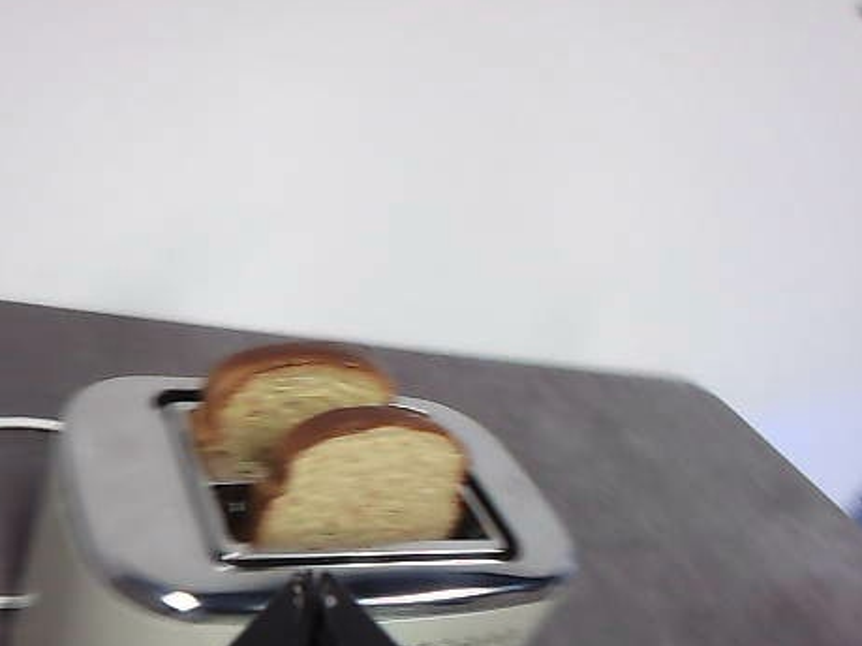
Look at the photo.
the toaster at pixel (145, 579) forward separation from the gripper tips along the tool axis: 17.3 centimeters
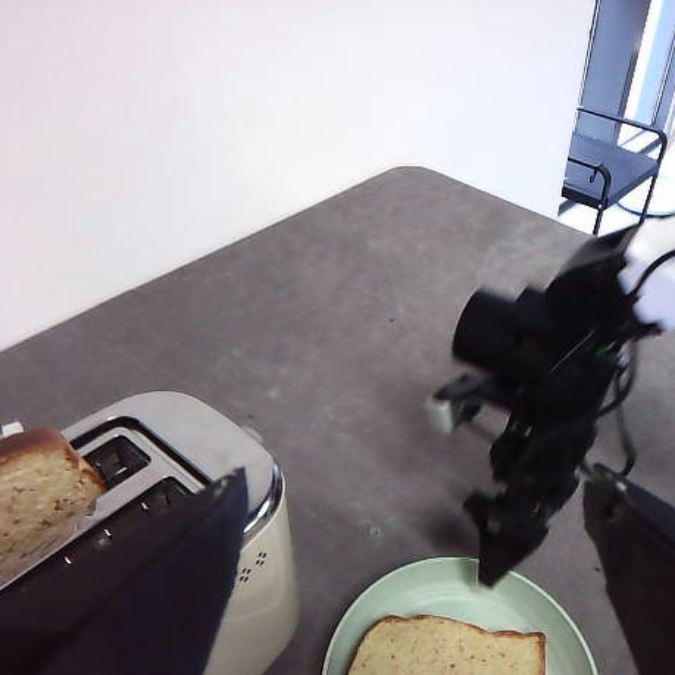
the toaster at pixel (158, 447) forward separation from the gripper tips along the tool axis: 27.7 centimeters
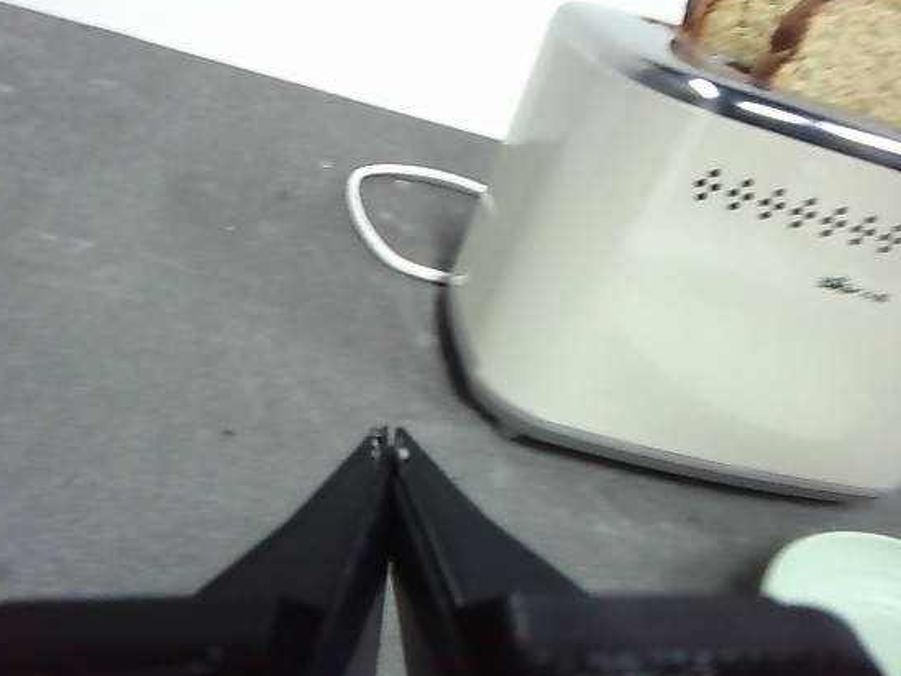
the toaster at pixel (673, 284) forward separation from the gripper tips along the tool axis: 17.2 centimeters
